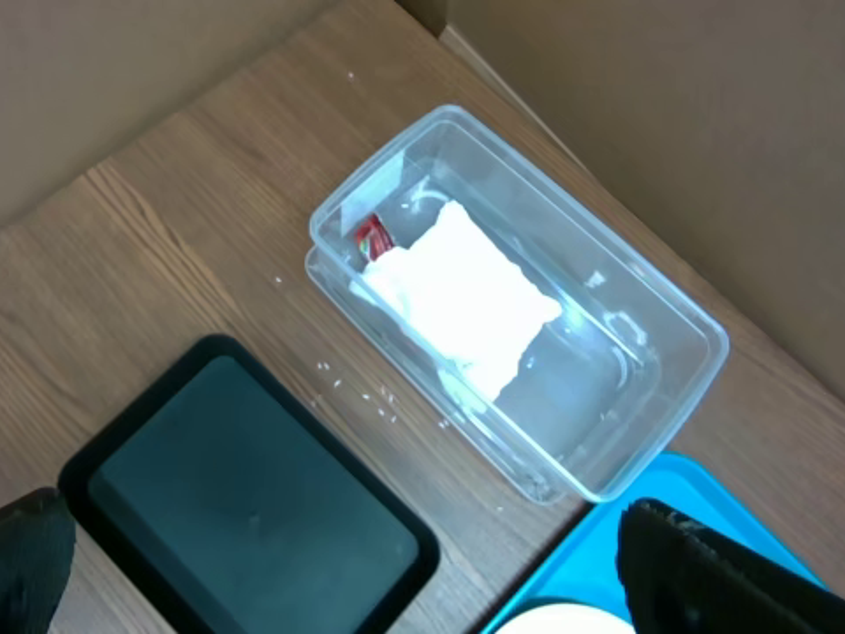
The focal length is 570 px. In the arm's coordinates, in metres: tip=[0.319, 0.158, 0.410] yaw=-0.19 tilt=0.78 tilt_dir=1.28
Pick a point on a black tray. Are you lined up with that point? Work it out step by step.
Black tray: at (238, 513)
Going straight down, the gripper lands at: (296, 510)
Error right in the picture ≈ -0.049 m
Error up in the picture ≈ -0.003 m
Picture right, in the arm's axes = (cos(yaw), sin(yaw)) = (cos(-0.19), sin(-0.19)) = (0.982, -0.189)
Picture up, in the arm's axes = (-sin(yaw), cos(yaw)) = (0.189, 0.982)
Move = error right * picture right + error up * picture up = -0.049 * (0.982, -0.189) + (-0.003) * (0.189, 0.982) = (-0.049, 0.006) m
New position = tip + move = (0.319, 0.158) + (-0.049, 0.006) = (0.270, 0.164) m
Distance to move = sqrt((-0.049)^2 + 0.006^2) = 0.049 m
Lined up (within 0.02 m)? 0.049 >= 0.02, so no
